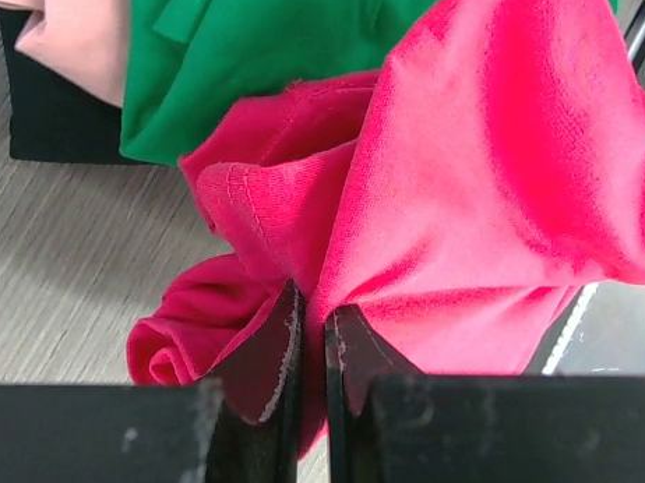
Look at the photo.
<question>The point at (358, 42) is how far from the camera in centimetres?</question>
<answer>Approx. 20.1 centimeters.</answer>
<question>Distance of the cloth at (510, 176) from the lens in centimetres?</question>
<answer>Approx. 14.8 centimeters.</answer>
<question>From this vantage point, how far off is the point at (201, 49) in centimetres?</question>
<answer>Approx. 16.4 centimeters.</answer>
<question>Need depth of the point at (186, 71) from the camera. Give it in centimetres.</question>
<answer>Approx. 16.7 centimeters.</answer>
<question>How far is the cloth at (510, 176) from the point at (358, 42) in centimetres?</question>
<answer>Approx. 8.6 centimeters.</answer>
